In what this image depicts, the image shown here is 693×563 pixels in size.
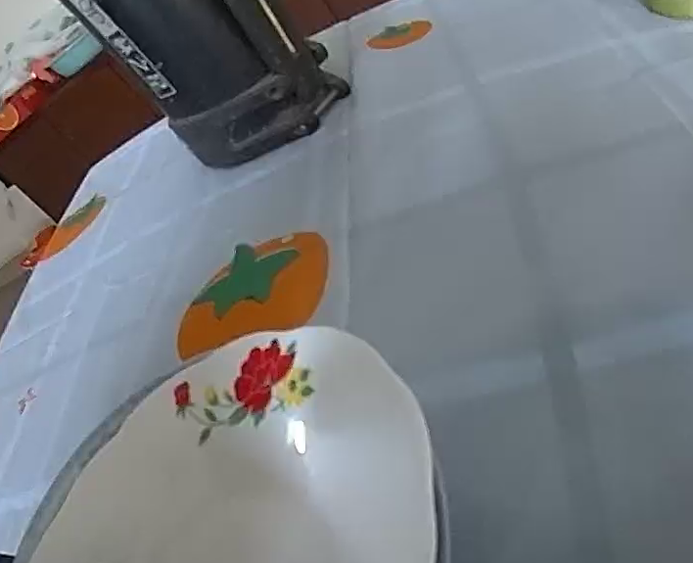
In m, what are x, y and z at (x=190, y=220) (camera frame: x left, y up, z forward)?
(0.100, 0.043, 0.388)

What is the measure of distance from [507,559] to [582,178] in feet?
0.528

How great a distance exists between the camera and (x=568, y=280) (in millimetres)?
205

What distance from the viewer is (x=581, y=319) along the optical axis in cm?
19.0

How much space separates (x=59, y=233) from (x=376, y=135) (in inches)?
14.10

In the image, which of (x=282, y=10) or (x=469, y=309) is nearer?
(x=469, y=309)

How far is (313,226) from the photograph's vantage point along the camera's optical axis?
306mm

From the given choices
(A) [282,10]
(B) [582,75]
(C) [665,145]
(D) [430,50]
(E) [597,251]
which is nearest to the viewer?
(E) [597,251]

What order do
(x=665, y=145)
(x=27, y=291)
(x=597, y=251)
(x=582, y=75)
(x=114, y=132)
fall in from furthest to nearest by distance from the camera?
(x=114, y=132), (x=27, y=291), (x=582, y=75), (x=665, y=145), (x=597, y=251)

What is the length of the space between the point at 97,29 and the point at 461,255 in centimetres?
27.8

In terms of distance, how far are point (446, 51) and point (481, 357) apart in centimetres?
26.7

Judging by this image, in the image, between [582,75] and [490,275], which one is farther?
[582,75]

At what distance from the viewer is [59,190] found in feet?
7.961

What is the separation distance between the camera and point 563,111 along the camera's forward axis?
0.918 feet

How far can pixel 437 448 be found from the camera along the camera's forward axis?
181 millimetres

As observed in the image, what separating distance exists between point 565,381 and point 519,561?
0.193 feet

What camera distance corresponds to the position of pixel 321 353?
6.71 inches

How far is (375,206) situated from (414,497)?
18.6cm

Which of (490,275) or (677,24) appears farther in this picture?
(677,24)

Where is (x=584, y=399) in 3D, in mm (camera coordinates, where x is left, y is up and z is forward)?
(-72, -31, 169)

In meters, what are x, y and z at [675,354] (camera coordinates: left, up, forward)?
(-0.101, -0.015, 0.164)

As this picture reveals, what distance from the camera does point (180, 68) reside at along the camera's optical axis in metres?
0.363

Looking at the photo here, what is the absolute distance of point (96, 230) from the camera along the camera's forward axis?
19.02 inches
